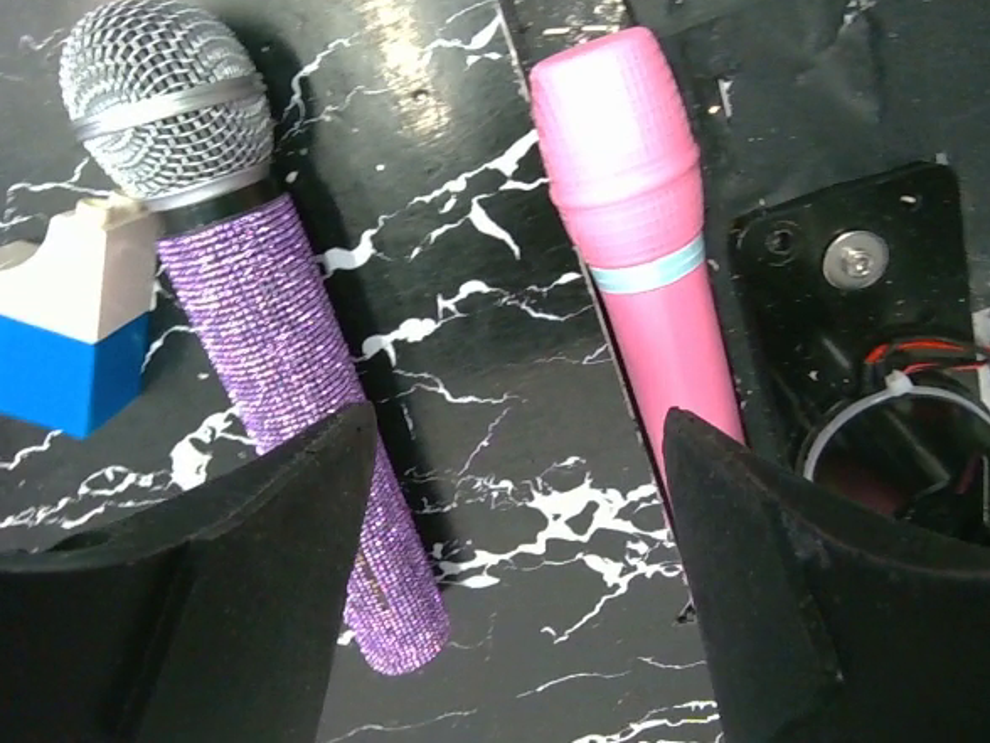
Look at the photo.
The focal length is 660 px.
Question: After a horizontal flip of this photo, the gripper would be on which side of the blue-and-white block at pixel column 76, row 292: left or right?
Answer: left

Question: Is the microphone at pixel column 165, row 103 in the direction the gripper goes when it moves right in the camera image?
Answer: no

Question: Seen from the wrist camera, if a straight sideways move brings the gripper against the blue-and-white block at pixel column 76, row 292, which side of the blue-and-white block at pixel column 76, row 292, left or right, gets touched?
Answer: right

Question: If a scanner read this picture from top to bottom, which of the microphone or the blue-and-white block at pixel column 76, row 292 would get scanned last?
Answer: the blue-and-white block

Question: If you rotated this photo by 180 degrees, would the blue-and-white block at pixel column 76, row 292 be the higher of the two, compared with the microphone?
Answer: yes

